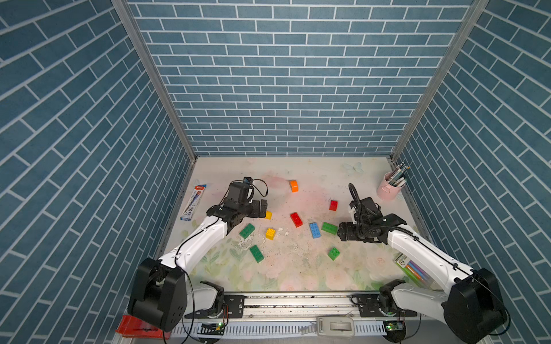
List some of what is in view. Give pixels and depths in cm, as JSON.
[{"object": "pen package box", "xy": [196, 195], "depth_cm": 104.6}, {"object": "pink pen cup", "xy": [385, 191], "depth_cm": 100.1}, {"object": "green long lego", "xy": [255, 250], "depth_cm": 87.2}, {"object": "pens in cup", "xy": [397, 178], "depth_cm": 98.2}, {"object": "orange half-round lego", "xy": [293, 183], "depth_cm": 110.2}, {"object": "red long lego brick", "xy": [297, 221], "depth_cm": 96.2}]
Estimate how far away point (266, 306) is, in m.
0.767
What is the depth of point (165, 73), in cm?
89.8
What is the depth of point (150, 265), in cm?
42.4
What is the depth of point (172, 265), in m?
0.433
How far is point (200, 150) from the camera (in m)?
1.247
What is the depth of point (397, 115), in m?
1.062
